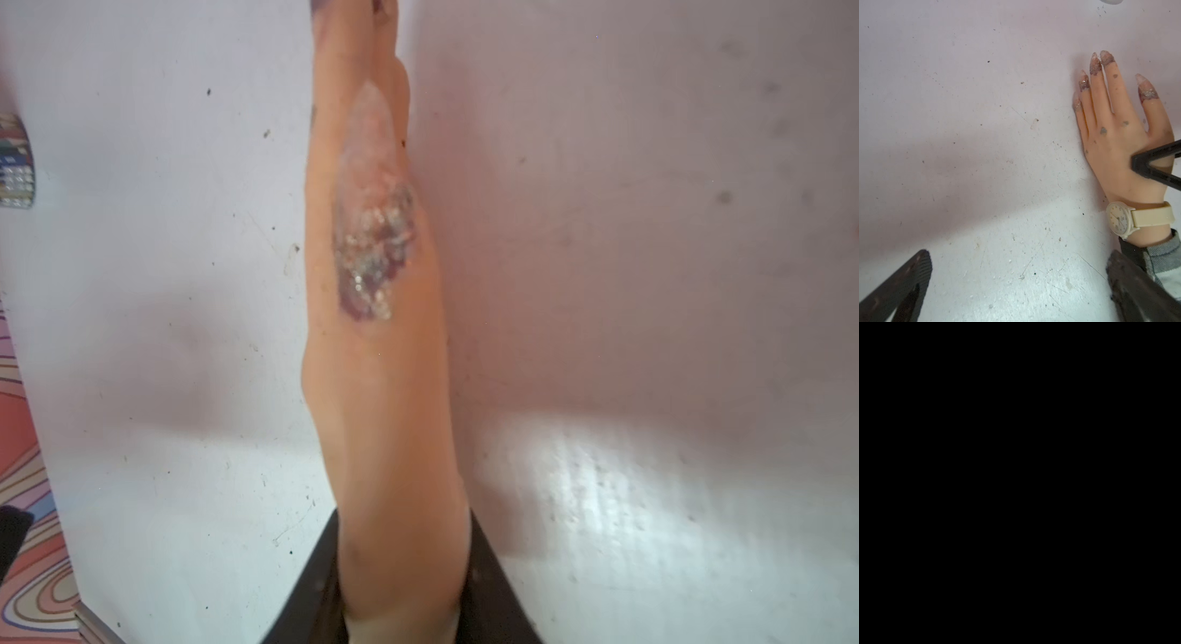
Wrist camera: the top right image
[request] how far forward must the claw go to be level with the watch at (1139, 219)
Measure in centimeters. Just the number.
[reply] 7
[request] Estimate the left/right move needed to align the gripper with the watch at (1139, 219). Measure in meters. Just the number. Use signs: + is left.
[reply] -0.12
